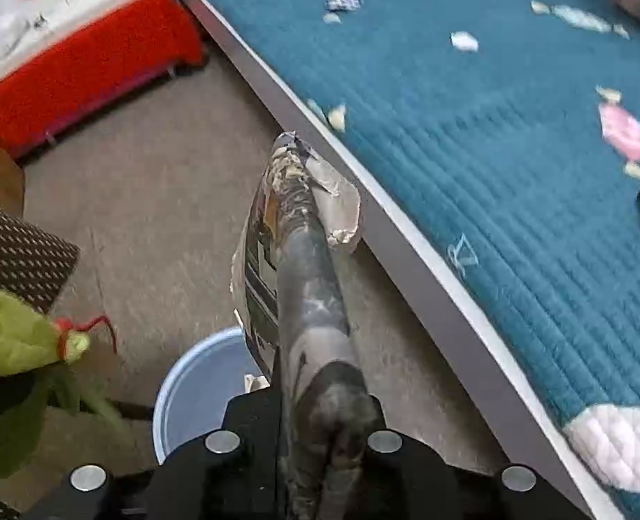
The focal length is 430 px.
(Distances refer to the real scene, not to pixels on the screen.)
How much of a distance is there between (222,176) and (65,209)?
1.680ft

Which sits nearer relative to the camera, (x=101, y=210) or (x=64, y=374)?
(x=64, y=374)

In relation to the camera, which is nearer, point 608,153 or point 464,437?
point 608,153

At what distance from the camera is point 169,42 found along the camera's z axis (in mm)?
1223

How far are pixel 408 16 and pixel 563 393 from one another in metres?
0.568

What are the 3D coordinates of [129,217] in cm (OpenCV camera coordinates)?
(-49.4, -10.8, 104.0)

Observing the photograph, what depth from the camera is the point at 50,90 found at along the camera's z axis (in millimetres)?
1120

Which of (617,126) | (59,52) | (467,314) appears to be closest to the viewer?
(467,314)

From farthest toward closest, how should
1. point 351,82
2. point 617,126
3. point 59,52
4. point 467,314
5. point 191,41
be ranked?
point 191,41 > point 59,52 > point 351,82 > point 617,126 > point 467,314

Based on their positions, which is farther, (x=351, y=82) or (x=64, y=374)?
(x=351, y=82)

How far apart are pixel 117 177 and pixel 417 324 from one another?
91.8 cm

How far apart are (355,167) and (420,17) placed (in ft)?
1.040

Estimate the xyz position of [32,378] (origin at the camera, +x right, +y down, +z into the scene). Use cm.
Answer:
(-12.3, 5.2, 15.1)

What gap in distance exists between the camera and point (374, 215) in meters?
0.466

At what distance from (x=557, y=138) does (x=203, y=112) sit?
107.3cm

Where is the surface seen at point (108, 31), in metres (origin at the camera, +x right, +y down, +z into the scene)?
(-0.652, -0.708, 1.084)

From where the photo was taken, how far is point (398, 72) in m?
0.497

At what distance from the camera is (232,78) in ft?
4.268

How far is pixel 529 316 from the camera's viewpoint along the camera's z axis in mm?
306

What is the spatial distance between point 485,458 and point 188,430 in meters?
0.467

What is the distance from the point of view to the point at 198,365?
1.752 feet

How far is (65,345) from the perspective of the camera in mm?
156

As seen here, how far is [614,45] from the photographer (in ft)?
1.599
